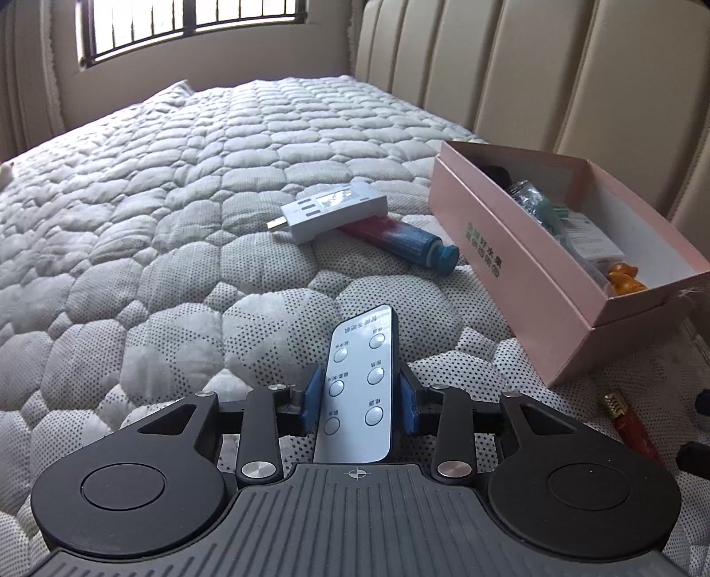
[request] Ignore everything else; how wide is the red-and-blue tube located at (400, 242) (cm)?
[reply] About 2.7 centimeters across.
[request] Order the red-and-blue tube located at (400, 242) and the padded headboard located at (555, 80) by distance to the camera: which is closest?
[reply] Looks like the red-and-blue tube.
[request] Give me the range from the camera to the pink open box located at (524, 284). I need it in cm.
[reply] Its depth is about 18.1 centimeters.
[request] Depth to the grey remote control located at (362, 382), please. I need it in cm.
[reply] Roughly 13.4 centimeters from the viewpoint.
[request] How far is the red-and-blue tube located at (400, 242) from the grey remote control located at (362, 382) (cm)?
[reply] About 13.1 centimeters.
